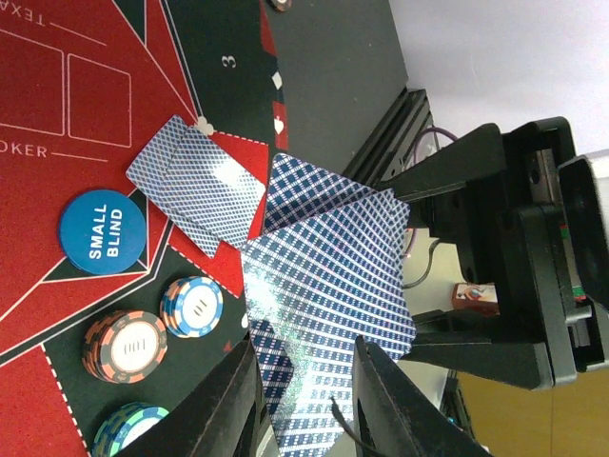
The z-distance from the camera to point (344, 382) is 10.1 centimeters.
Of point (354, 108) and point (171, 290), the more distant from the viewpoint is point (354, 108).
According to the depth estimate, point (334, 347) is 10.1 centimeters from the camera.
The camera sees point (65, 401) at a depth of 19.5 centimeters.
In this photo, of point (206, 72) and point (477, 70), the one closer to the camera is point (206, 72).
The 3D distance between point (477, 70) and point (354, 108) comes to 29.9 centimeters.
